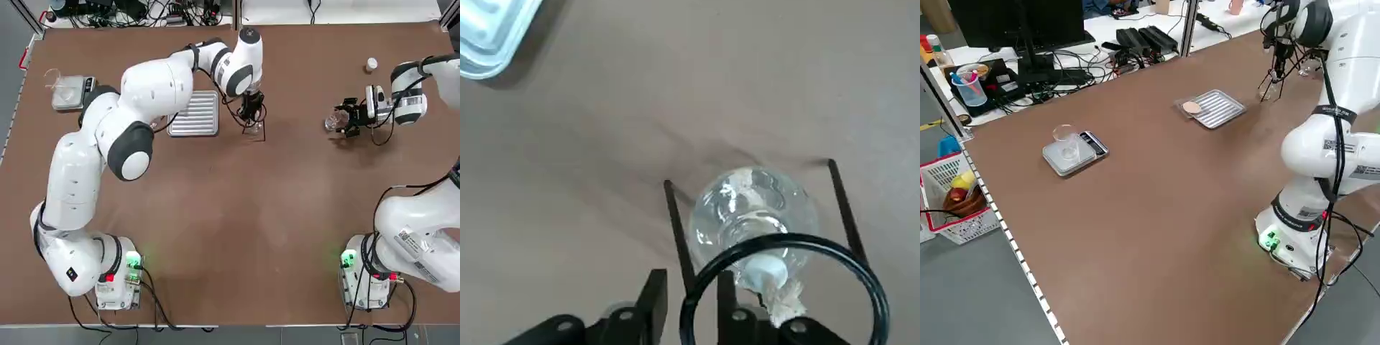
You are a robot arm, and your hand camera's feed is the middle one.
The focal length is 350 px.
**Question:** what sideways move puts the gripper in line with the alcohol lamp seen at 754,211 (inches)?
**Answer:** right: 1.4 in

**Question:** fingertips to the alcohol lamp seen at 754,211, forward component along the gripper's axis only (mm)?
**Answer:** about 71 mm

